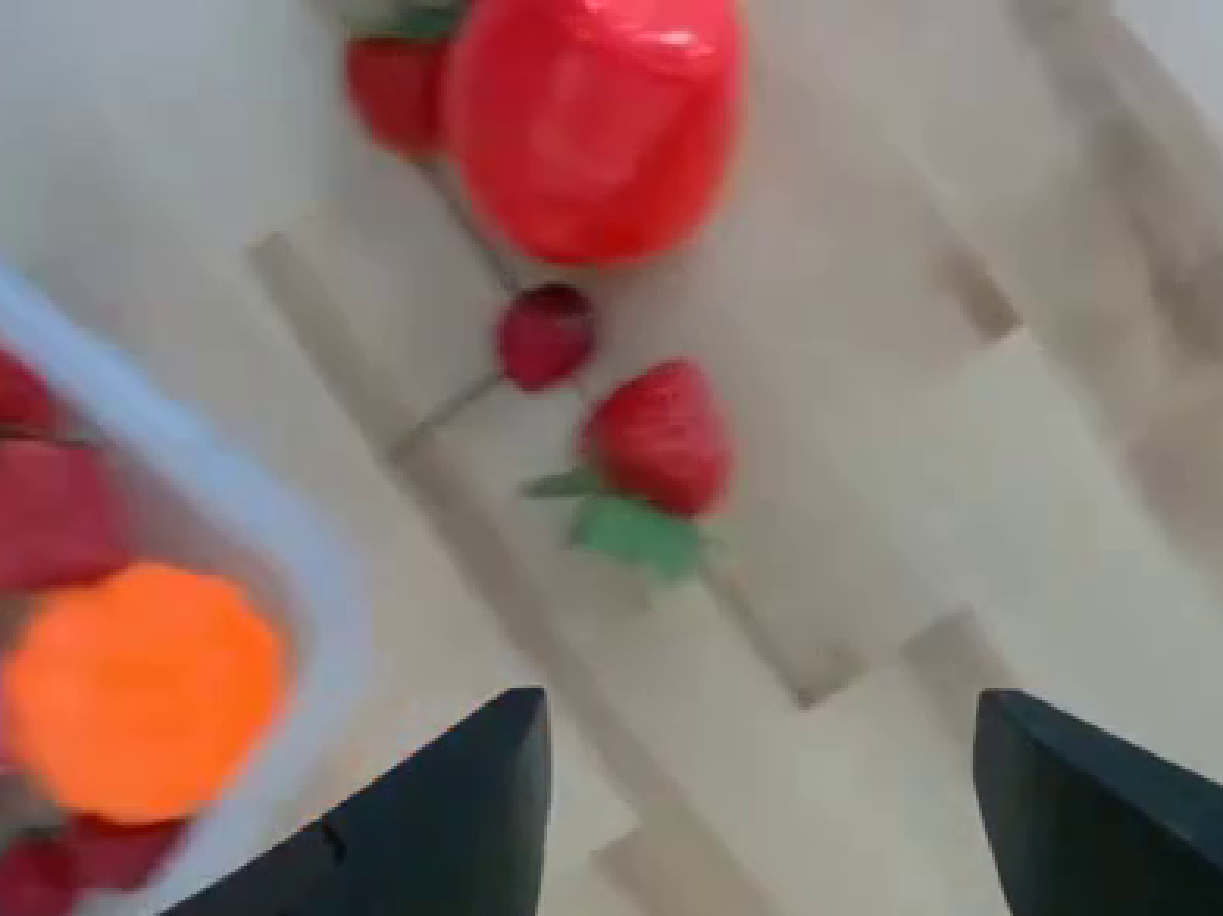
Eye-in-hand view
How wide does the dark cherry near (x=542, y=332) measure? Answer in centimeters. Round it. approx. 2 centimeters
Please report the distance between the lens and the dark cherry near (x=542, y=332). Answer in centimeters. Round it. approx. 21 centimeters
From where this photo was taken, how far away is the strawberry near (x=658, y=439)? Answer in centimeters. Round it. approx. 20 centimeters
